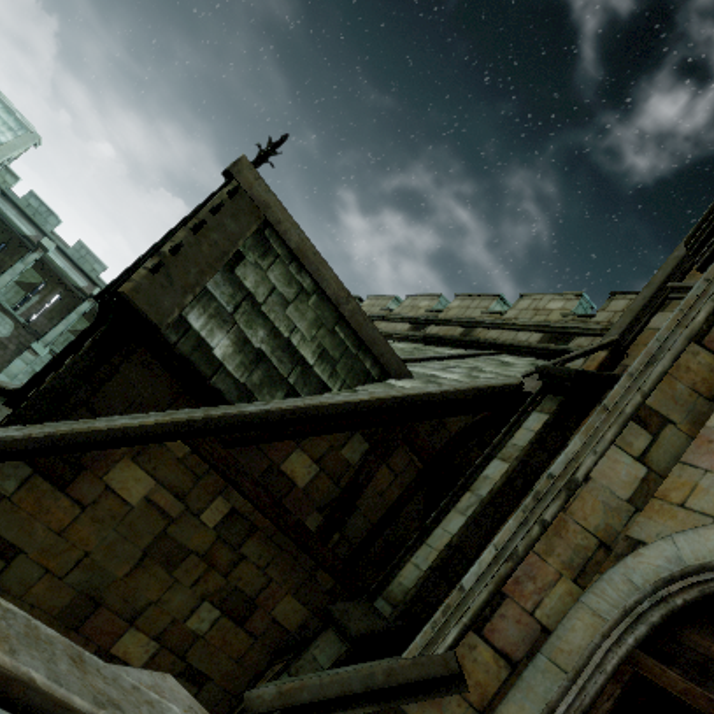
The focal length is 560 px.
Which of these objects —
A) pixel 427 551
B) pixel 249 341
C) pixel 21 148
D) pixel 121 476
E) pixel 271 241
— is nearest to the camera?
pixel 121 476

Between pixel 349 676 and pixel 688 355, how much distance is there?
450cm

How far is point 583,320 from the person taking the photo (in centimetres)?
1410

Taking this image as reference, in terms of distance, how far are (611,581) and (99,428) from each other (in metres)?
5.82

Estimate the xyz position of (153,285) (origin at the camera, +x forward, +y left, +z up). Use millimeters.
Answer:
(7698, 2796, 953)

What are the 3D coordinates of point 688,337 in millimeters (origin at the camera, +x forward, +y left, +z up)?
(5775, -3319, 166)

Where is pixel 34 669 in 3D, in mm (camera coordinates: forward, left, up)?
(2892, 1769, -1715)

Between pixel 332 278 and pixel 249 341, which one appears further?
pixel 332 278

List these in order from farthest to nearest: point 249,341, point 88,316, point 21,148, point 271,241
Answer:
point 88,316
point 21,148
point 271,241
point 249,341

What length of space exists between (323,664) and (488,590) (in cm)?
350

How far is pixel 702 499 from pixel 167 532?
20.7 ft

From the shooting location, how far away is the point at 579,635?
178 inches

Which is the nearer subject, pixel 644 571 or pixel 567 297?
pixel 644 571

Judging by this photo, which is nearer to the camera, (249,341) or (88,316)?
(249,341)

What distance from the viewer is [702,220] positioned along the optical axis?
22.7ft

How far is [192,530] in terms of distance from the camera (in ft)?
25.2

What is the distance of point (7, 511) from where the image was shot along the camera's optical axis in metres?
6.54

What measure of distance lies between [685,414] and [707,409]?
0.22m

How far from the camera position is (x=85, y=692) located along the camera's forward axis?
3.09 meters

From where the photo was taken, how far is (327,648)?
7.37 meters

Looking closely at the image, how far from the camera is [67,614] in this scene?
6.96 meters

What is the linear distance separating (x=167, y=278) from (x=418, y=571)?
5491 mm

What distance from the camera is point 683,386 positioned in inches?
222
